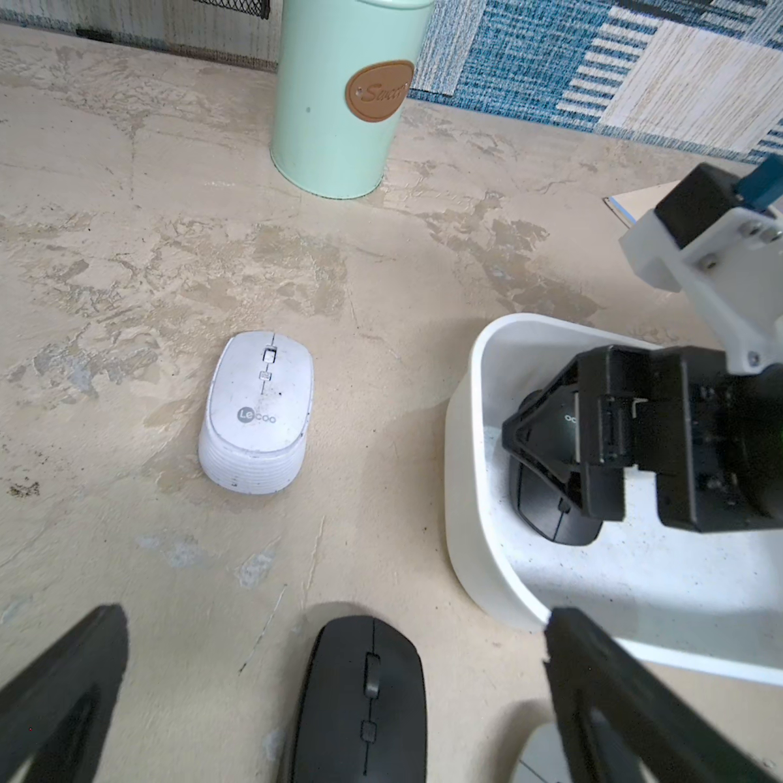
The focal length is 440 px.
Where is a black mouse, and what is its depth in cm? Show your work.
Pixel: (358, 738)
Opposite edges: (300, 699), (425, 699)
Apparent size = 425 - 300 = 125 px
Physical size: about 5.4 cm
Depth = focal length * physical size / apparent size = 440 * 5.4 / 125 = 19.0 cm
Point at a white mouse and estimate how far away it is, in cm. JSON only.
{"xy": [254, 430], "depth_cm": 22.4}
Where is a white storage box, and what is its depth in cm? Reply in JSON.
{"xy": [767, 607], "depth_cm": 26.6}
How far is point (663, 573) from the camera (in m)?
0.262
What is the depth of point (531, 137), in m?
0.510
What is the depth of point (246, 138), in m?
0.396
